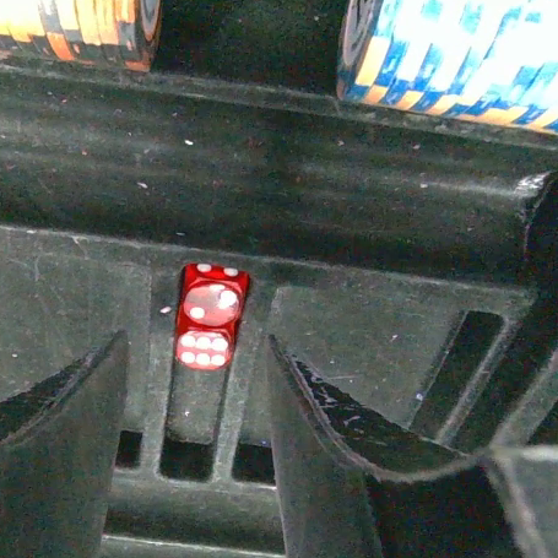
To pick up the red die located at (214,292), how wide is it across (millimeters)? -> 18
